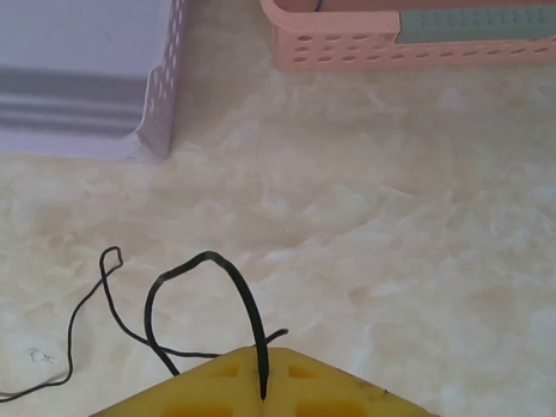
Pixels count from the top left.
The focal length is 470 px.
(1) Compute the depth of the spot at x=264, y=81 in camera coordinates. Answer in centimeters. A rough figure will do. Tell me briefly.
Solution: The distance between the lens and the spot at x=264, y=81 is 30 centimeters.
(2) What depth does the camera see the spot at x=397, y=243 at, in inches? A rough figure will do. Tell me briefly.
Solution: The distance from the camera to the spot at x=397, y=243 is 11 inches.
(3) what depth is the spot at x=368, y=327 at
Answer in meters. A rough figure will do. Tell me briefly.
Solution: Looking through the camera, the spot at x=368, y=327 is about 0.28 meters away.
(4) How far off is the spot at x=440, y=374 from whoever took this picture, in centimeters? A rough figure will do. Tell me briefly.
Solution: The range from the camera to the spot at x=440, y=374 is 28 centimeters.
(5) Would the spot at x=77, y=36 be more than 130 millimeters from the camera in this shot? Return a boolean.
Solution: true
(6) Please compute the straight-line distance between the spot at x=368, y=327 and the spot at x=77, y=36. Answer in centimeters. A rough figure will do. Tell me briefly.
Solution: The spot at x=77, y=36 lies at a distance from the spot at x=368, y=327 of about 26 centimeters.
